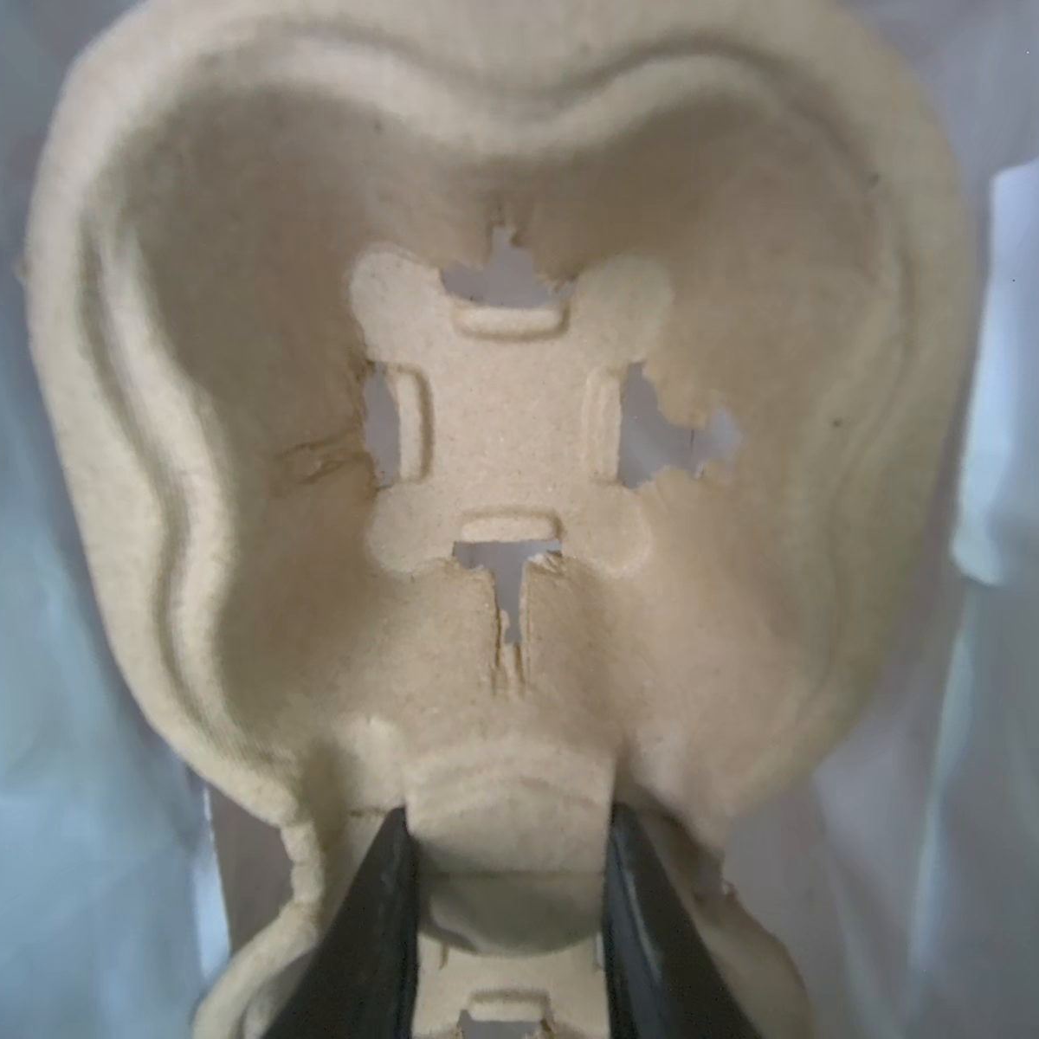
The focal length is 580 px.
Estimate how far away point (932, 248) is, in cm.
6.4
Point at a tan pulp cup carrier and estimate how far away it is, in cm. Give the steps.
Location: (292, 153)
Endpoints: (78, 519), (925, 519)
Apparent size = 925 - 78 = 847 px
Real size ≈ 10.6 cm
Depth = focal length × real size / apparent size = 580 × 10.6 / 847 = 7.3 cm
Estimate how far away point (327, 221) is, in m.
0.080
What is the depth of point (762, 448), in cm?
8.4
